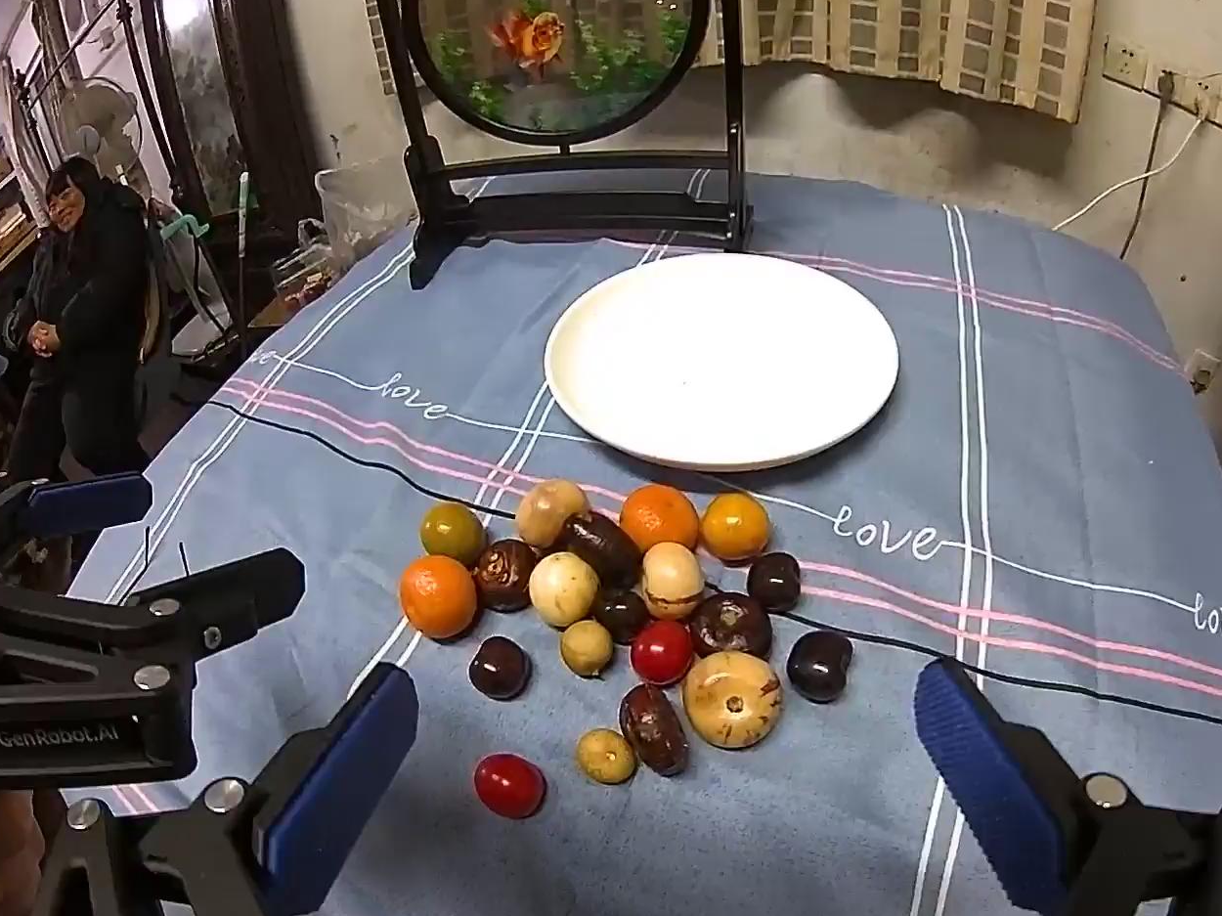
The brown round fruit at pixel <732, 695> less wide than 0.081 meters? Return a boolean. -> true
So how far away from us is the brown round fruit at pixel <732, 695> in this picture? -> ~26.0 centimeters
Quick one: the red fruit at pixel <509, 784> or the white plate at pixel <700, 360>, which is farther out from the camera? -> the white plate
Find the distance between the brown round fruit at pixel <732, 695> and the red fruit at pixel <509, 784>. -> ~11.1 centimeters
